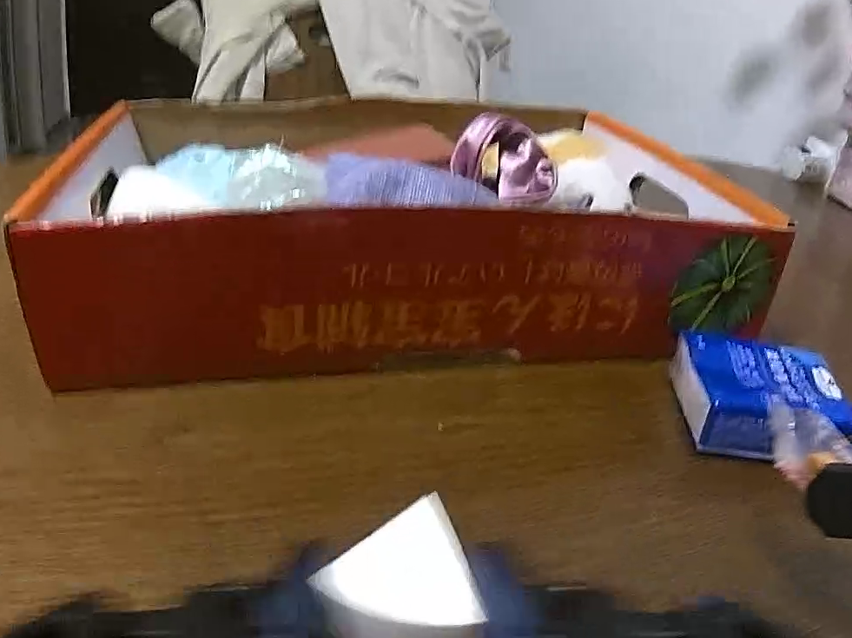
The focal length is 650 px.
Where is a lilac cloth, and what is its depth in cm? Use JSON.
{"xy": [359, 180], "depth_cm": 26.3}
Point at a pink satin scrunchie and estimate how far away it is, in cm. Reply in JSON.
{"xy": [528, 180], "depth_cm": 32.7}
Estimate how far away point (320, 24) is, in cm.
97.5
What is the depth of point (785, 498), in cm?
21.1
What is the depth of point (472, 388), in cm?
25.2
